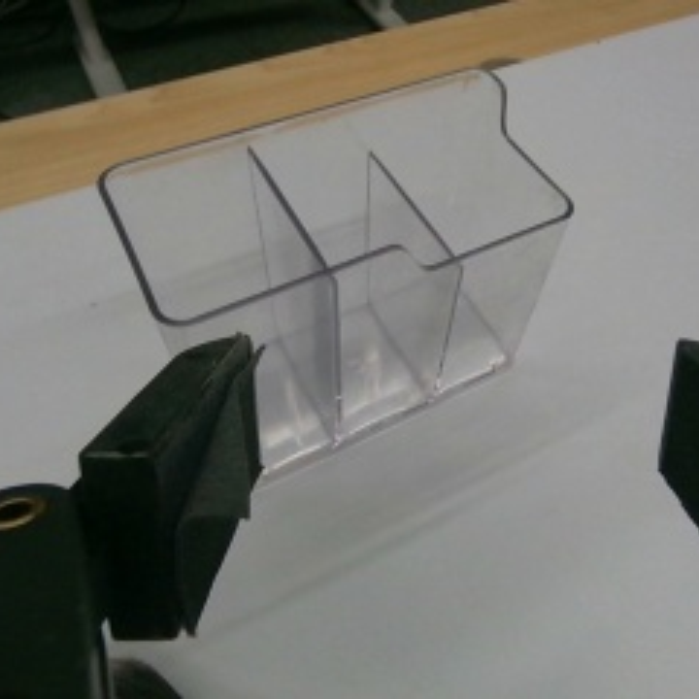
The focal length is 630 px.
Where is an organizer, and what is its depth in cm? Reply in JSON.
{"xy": [342, 231], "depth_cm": 23.2}
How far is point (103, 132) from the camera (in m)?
0.363
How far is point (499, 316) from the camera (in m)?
0.225
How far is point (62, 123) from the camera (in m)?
0.365
